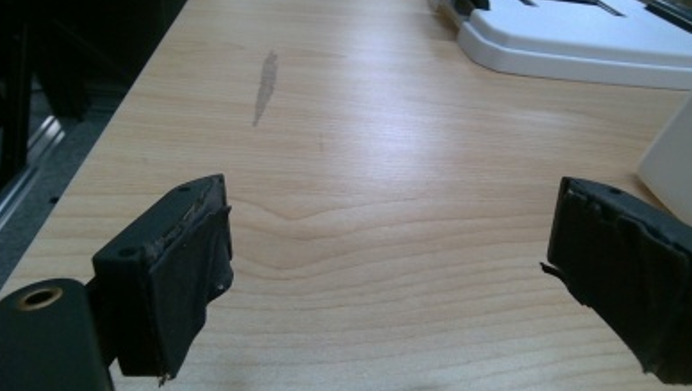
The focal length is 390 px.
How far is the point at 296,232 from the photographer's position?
15.6 centimetres

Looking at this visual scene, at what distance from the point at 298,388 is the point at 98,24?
1.208m

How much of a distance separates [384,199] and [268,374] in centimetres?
9.0

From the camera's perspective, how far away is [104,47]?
41.28 inches

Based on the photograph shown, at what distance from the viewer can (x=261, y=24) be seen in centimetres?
30.1

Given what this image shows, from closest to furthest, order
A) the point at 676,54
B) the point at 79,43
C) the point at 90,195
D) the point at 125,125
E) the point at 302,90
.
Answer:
the point at 90,195
the point at 125,125
the point at 302,90
the point at 676,54
the point at 79,43

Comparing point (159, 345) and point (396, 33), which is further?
point (396, 33)

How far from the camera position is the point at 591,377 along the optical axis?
0.418ft

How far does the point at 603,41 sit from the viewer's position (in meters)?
0.298

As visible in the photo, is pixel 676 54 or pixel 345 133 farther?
pixel 676 54

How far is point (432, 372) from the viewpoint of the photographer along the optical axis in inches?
4.81

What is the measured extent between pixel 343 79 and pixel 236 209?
0.132m

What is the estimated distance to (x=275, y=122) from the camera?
0.208 meters

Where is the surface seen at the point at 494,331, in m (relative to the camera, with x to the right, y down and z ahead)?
(0.052, 0.048, 0.135)

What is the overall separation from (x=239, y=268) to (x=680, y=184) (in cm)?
21.0

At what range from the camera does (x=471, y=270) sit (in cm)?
15.4

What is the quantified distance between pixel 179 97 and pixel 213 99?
0.71 inches

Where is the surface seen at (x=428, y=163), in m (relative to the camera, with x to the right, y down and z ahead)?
(0.043, -0.017, 0.200)

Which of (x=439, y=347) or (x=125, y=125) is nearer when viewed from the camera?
(x=439, y=347)

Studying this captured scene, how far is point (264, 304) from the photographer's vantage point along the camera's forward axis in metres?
0.132

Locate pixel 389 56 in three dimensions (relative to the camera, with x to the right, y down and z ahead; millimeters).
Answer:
(33, -105, 290)

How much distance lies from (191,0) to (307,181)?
234 mm

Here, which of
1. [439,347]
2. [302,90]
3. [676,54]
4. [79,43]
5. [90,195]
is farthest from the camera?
[79,43]
